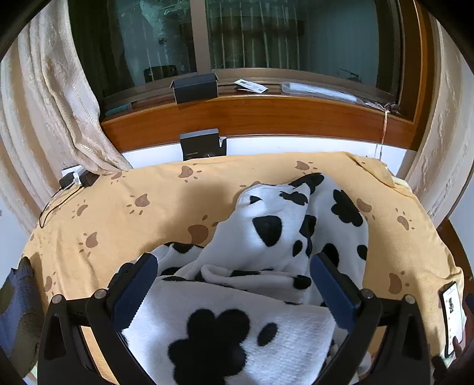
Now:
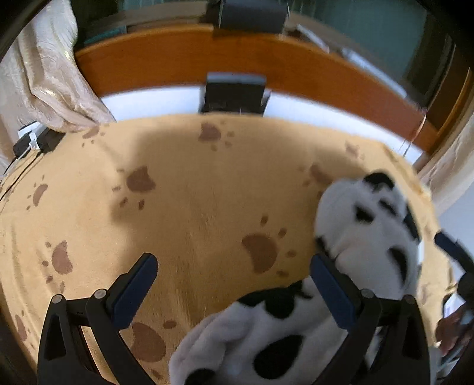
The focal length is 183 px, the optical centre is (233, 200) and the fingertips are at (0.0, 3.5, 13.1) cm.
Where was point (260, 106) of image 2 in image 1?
[221, 148]
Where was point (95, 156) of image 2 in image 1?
[119, 189]
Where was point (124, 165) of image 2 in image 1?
[134, 193]
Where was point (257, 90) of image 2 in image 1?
[214, 138]
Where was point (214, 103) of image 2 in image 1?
[189, 152]
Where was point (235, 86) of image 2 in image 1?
[198, 138]
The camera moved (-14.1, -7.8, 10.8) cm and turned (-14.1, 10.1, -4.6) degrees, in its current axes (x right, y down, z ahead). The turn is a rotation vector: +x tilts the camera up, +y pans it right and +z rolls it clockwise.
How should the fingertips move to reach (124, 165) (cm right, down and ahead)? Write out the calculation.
Match in image 1: (134, 193)
Lens distortion: too large to triangulate
Estimated depth ≈ 21.9 cm
Right of the camera ≈ -15.2 cm
Down from the camera ≈ -5.0 cm
From the fingertips = (right, down, depth) - fingertips = (-15.2, -5.0, 21.9) - (0.0, 3.5, 13.1) = (-15.2, -8.5, 8.8) cm
Would closing now pinch that exact spot? no
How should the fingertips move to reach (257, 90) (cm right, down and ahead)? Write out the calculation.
Match in image 1: (214, 138)
Lens distortion: too large to triangulate
Estimated depth ≈ 26.0 cm
Right of the camera ≈ 4.0 cm
Down from the camera ≈ -18.2 cm
From the fingertips = (right, down, depth) - fingertips = (4.0, -18.2, 26.0) - (0.0, 3.5, 13.1) = (4.0, -21.7, 12.9) cm
Would closing now pinch that exact spot? no
